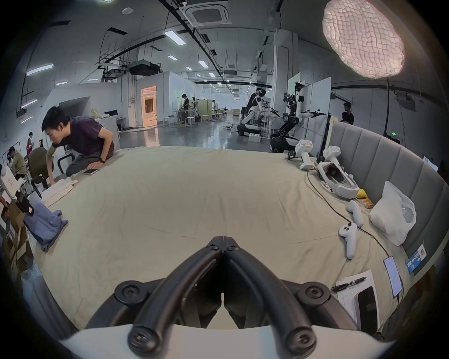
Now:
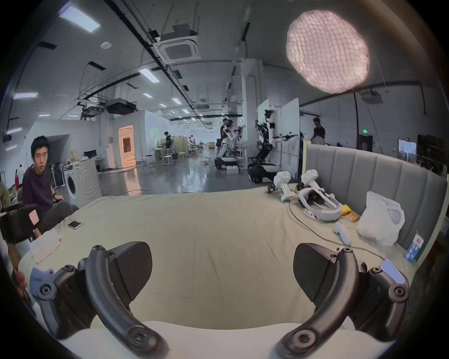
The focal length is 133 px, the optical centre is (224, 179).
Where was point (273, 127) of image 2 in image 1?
[302, 101]
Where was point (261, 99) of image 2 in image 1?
[293, 73]
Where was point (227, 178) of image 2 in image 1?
[248, 145]
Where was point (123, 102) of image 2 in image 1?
[146, 63]
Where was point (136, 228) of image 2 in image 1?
[151, 173]
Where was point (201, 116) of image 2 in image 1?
[228, 82]
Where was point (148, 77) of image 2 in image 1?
[174, 39]
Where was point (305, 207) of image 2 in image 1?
[323, 179]
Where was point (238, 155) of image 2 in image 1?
[262, 125]
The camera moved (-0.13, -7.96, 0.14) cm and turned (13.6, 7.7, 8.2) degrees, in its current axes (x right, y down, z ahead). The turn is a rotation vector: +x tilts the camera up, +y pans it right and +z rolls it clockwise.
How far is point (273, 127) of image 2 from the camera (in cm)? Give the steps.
Match in image 1: (302, 101)
Lens distortion: too large to triangulate
Depth ≈ 229.2 cm
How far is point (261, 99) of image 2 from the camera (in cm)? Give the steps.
Match in image 1: (293, 73)
Lens distortion: too large to triangulate
Depth ≈ 520.0 cm
